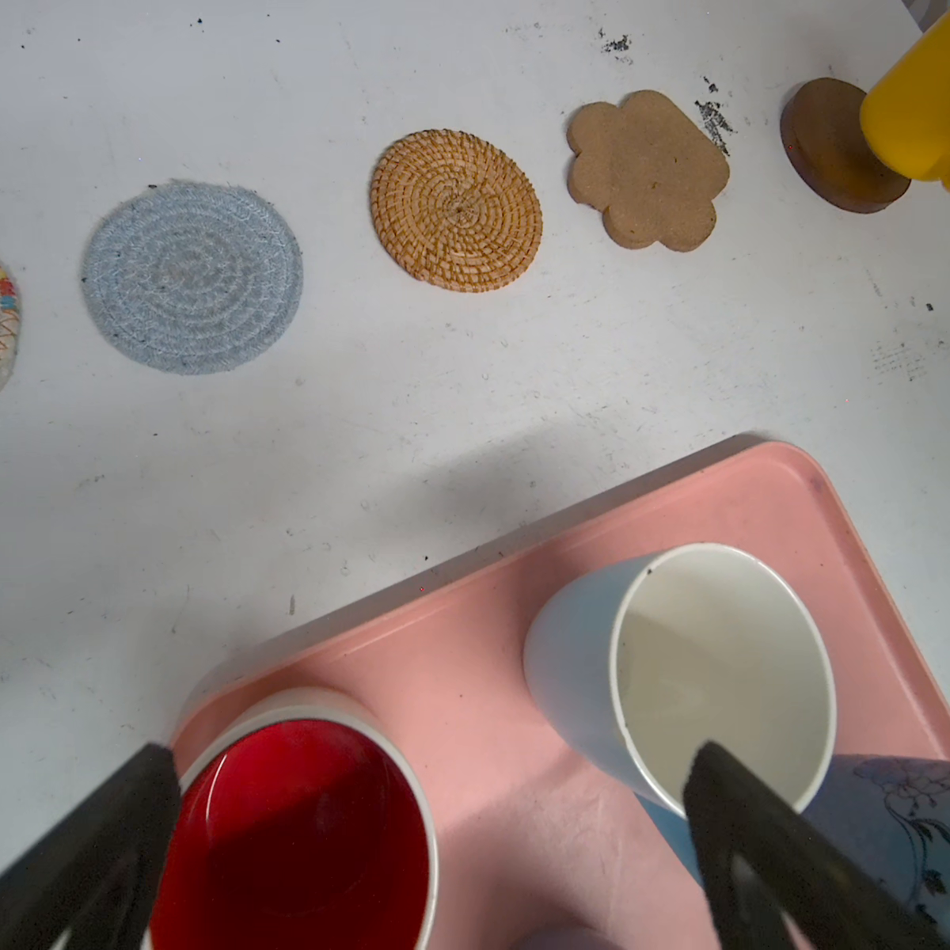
Taking x to grow rightward, would the offset dx = x_object - x_centre for the grey-blue coaster seen at (x=195, y=262) be positive or negative?
a) positive
b) negative
b
To push the grey-blue coaster seen at (x=195, y=262) off the farther of the photo's left and right edges, which side of it do I poke, right or left?
a) left
b) right
a
